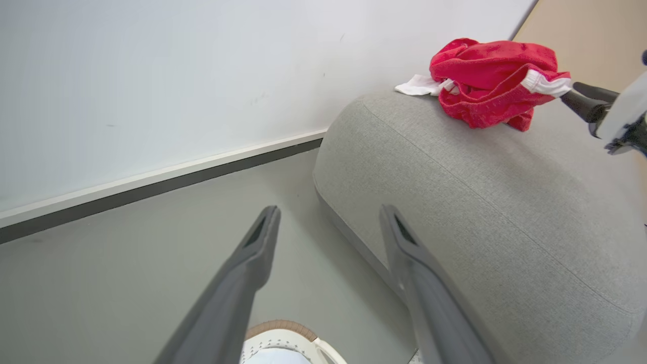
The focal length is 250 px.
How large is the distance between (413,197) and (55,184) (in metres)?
0.637

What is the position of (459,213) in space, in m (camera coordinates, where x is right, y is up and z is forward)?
(0.194, -0.029, 0.354)

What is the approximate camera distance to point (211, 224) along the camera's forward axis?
57.0cm

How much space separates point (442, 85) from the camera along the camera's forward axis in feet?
1.482

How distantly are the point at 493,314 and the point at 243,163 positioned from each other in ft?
2.080

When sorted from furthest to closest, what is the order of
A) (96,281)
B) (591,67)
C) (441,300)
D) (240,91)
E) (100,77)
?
(591,67) > (240,91) > (96,281) > (100,77) > (441,300)

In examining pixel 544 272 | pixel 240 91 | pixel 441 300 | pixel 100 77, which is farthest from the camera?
pixel 240 91

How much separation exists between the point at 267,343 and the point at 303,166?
552 mm

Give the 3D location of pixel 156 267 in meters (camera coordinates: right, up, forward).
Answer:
(-0.329, -0.145, 0.472)

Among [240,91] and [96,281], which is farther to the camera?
[240,91]

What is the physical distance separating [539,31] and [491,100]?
108.0 centimetres

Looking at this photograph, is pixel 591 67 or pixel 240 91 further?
pixel 591 67

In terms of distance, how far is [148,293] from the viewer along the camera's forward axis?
43.7 cm

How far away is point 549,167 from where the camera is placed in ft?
1.253

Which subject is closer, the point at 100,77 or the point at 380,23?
the point at 100,77

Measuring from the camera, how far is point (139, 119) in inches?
17.77

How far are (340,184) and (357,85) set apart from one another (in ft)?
1.445

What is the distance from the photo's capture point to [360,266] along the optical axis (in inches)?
23.34

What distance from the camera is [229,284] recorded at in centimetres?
6.9

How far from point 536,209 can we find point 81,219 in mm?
816

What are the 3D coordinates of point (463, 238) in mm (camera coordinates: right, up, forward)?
(199, -65, 352)

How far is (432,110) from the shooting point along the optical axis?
44.5 cm

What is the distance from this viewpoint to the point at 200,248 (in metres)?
0.523
